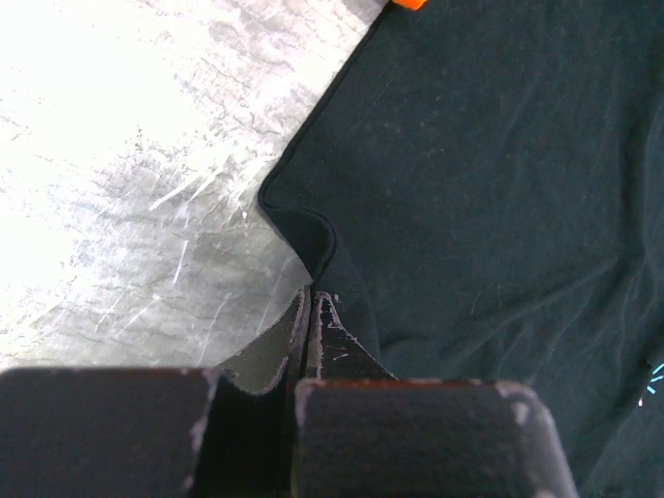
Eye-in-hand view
**Estimate how far from the lens the surface at (546, 63) is. Roughly is fine.**
25 cm

**Let me know the depth of the surface at (414, 198). Roughly is fine.**
23 cm

**What depth does the camera see the surface at (85, 56) at? Roughly is fine.**
15 cm

